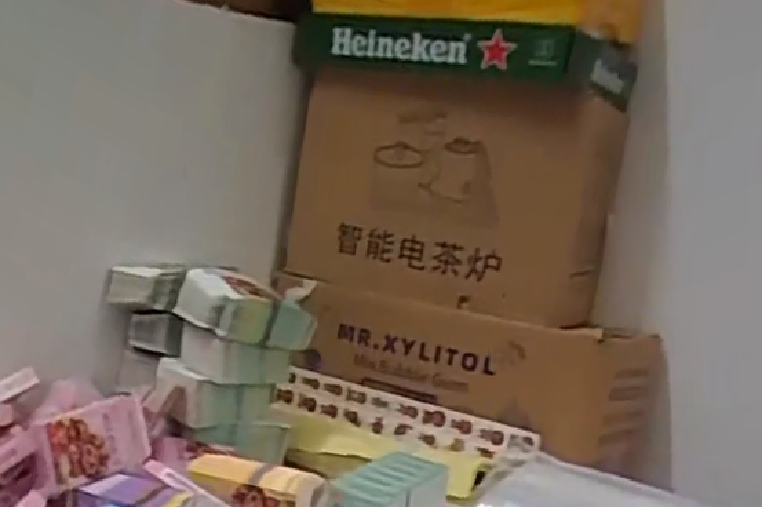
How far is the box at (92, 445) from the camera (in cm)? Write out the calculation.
Opposite edges: (38, 459), (147, 425)
Actual size ≈ 11.1 cm
Size in the image = √((147 − 38)² + (459 − 425)²) = 114 px
Focal length ≈ 850 px
Depth = focal length × actual size ÷ size in the image = 850 × 11.1 ÷ 114 = 82.8 cm
